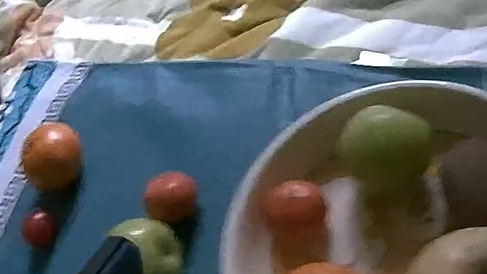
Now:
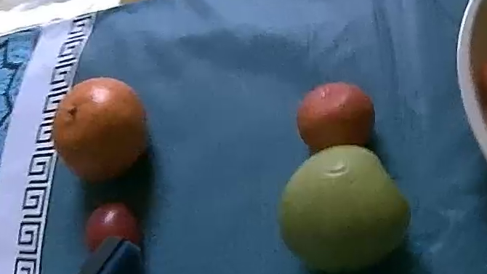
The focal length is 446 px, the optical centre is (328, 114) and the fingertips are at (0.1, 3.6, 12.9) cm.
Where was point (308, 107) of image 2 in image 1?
[148, 184]
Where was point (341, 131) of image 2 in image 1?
[157, 208]
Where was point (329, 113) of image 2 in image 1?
[157, 192]
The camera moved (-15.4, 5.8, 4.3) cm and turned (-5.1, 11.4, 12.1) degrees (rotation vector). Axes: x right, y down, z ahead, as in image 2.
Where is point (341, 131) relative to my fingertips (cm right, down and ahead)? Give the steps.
In image 1: (157, 208)
Lens distortion: significant, but it mostly cancels in the depth
Corrected for the turn = (157, 208) rotated by (5.1, -11.4, -12.1) degrees = (73, 221)
Parallax in x = 73 - 341 = -268 px
Pixels from centre = 73 - 328 = -255 px
Depth = (focal length * move right - pixels from centre * move ahead) / parallax = (446 * (-15.4) - (-255) * 4.3) / (-268) = (-6868.4 - (-1096.5)) / (-268) = -5771.9 / (-268) = 21.5 cm
Right of the camera = (x - centre x) * depth / focal length = (341 - 328) * 21.5 / 446 = 0.6 cm
Down from the camera = (y - centre y) * depth / focal length = (131 - 114) * 21.5 / 446 = 0.8 cm
From the fingertips = (right, down, depth) - fingertips = (0.6, 0.8, 21.5) - (0.1, 3.6, 12.9) = (0.5, -2.8, 8.6) cm
Between the fingers? no
